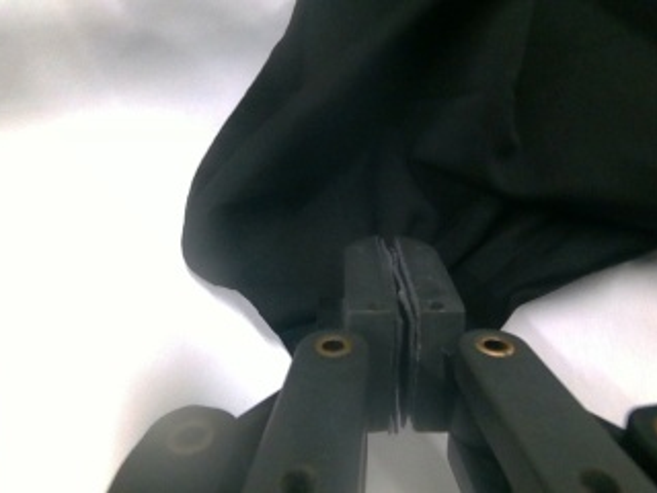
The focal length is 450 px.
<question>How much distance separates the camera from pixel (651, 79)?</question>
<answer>13.6 cm, roughly.</answer>
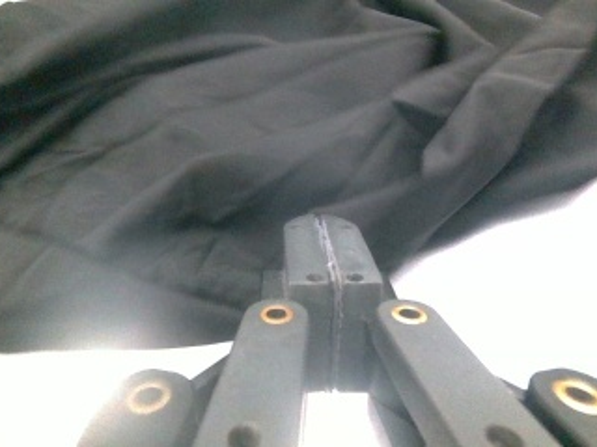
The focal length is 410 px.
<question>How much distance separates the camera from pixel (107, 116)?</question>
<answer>17.7 cm, roughly.</answer>
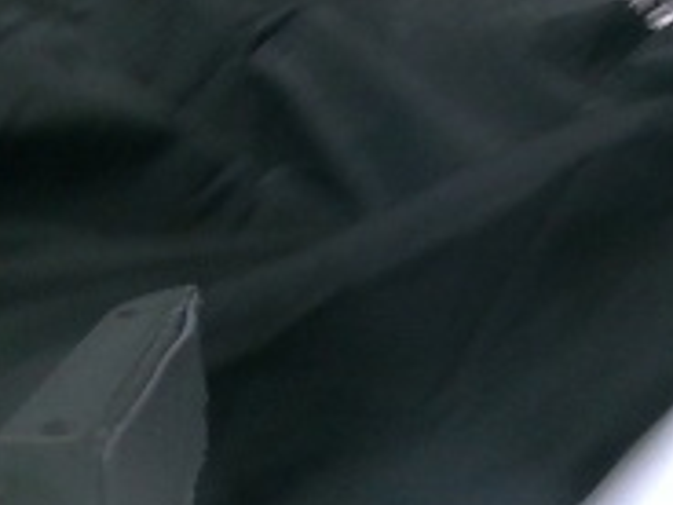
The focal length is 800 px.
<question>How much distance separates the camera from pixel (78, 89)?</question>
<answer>22.7 cm, roughly.</answer>
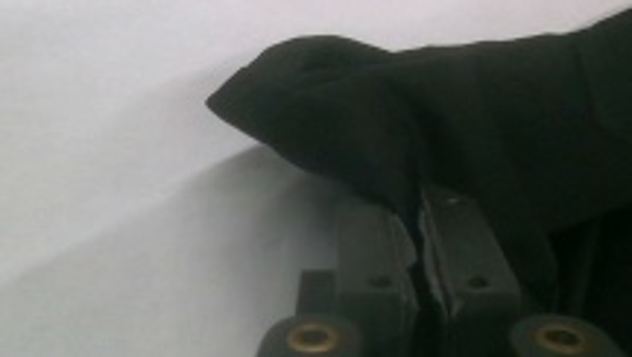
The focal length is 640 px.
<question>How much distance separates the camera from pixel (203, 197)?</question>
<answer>14.5 cm, roughly.</answer>
